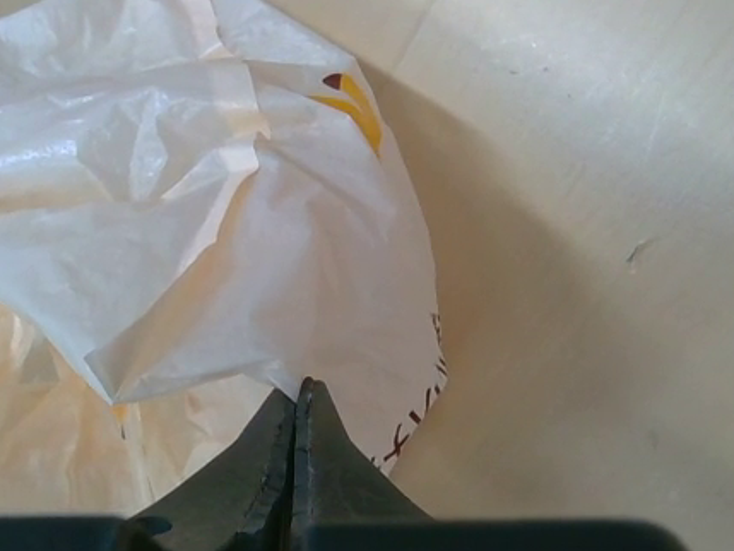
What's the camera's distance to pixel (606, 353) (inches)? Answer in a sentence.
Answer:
The camera sees pixel (606, 353) at a depth of 10.5 in.
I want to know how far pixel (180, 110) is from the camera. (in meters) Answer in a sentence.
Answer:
Measured from the camera, pixel (180, 110) is 0.210 m away.
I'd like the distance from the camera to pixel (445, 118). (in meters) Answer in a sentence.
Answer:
Measured from the camera, pixel (445, 118) is 0.303 m away.
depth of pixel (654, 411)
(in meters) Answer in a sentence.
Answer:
The camera is separated from pixel (654, 411) by 0.258 m.
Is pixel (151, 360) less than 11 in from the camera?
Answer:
Yes.
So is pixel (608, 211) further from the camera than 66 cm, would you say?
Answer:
No.
